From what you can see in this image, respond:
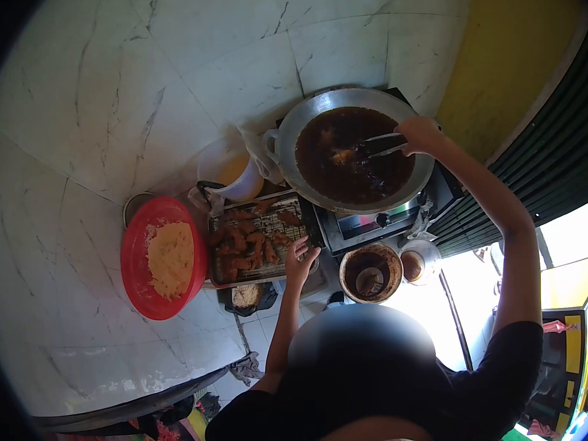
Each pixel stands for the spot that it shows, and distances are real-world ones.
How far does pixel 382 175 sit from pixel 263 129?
0.433 meters

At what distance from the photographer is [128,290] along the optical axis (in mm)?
675

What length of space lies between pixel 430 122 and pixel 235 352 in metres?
1.499

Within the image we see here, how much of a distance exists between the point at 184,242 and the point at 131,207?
1.018 feet

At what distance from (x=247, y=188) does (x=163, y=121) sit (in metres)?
0.366

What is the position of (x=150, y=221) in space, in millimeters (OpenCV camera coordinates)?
(-601, 6, 808)

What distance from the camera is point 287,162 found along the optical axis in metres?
0.591

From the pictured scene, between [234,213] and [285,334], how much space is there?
1.572ft

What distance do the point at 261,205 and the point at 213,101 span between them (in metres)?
0.388

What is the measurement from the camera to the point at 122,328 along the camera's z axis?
22.89 inches

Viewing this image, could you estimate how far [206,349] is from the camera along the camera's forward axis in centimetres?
102.5

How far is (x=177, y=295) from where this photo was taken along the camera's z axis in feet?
2.506

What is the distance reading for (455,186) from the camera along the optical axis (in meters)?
0.488

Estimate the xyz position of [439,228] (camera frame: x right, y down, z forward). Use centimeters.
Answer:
(76.2, 4.6, 101.6)

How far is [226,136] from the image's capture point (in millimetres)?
719

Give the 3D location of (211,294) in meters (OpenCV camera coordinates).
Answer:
(-0.532, 0.466, 1.313)

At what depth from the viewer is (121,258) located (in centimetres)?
72.3

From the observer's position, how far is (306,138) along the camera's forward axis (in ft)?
2.104
